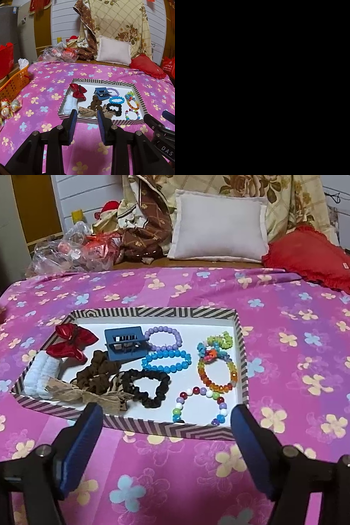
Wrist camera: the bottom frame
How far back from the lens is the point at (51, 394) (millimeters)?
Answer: 267 mm
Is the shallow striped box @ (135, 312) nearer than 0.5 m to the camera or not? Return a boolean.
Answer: True
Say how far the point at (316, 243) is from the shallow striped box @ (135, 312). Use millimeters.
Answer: 673 mm
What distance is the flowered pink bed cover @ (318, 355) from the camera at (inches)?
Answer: 12.4 in
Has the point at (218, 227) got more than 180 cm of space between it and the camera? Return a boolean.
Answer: False
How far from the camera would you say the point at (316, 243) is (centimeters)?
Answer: 58.2 cm
